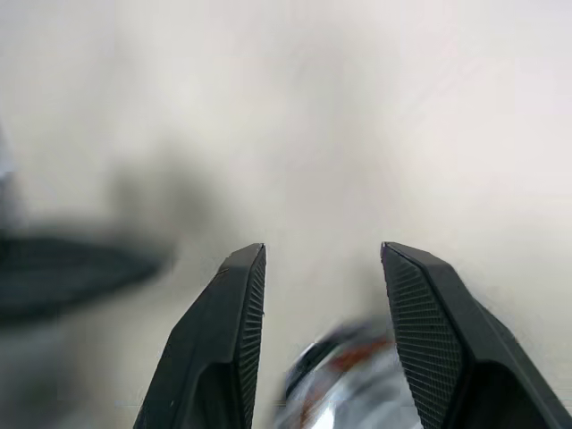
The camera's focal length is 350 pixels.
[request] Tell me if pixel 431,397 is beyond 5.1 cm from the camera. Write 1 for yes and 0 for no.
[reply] 1
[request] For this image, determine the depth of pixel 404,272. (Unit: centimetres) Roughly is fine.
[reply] The depth is 8 cm.
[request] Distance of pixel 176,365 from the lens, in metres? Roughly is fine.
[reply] The camera is 0.06 m from pixel 176,365.
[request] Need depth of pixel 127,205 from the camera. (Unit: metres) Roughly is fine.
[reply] The camera is 0.21 m from pixel 127,205.
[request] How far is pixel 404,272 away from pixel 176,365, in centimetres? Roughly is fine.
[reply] Roughly 5 cm in a straight line.
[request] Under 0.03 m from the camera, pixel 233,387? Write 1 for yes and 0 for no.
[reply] 0
